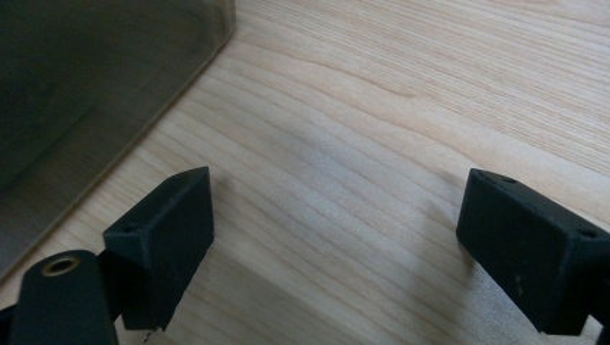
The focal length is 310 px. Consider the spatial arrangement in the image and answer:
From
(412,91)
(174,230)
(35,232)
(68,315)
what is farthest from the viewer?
(412,91)

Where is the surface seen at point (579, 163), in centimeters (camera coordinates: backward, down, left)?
(-11.2, -0.3, -10.0)

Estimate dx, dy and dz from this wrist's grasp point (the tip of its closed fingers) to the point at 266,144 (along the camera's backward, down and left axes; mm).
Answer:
(-4, -17, 23)

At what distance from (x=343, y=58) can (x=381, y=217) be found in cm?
7.4

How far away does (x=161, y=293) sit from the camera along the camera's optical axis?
0.066 m

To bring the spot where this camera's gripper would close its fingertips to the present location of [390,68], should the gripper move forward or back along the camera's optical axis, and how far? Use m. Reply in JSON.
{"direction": "forward", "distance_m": 0.022}

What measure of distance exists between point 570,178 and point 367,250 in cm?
7.8

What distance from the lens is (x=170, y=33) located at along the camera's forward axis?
0.474 feet

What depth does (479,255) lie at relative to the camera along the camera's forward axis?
0.275 ft

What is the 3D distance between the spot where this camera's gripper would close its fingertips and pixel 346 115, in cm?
3.1

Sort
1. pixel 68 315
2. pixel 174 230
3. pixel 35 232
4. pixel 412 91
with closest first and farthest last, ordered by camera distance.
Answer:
pixel 68 315 → pixel 174 230 → pixel 35 232 → pixel 412 91

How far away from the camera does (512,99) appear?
126 mm

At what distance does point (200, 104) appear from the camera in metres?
0.126

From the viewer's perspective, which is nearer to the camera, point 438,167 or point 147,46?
point 438,167

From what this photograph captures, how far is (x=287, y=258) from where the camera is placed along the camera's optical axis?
0.097 m

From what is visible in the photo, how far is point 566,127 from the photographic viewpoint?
0.393ft

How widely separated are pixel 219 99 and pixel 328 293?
8.5cm

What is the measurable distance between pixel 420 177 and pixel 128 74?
4.96 inches

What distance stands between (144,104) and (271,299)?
0.299 ft

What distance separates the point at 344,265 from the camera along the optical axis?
96 mm

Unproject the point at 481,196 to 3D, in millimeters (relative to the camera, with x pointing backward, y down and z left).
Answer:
(-80, 6, -45)

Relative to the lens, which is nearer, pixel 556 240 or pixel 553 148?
pixel 556 240

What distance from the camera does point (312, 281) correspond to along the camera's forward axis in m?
0.094

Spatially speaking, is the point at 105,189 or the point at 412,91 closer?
the point at 105,189

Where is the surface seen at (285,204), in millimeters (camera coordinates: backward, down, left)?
(-106, 11, 6)

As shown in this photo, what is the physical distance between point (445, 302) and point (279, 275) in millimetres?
49

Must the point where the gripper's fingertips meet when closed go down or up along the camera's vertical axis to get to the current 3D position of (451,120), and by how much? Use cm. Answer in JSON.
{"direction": "up", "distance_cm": 2.7}
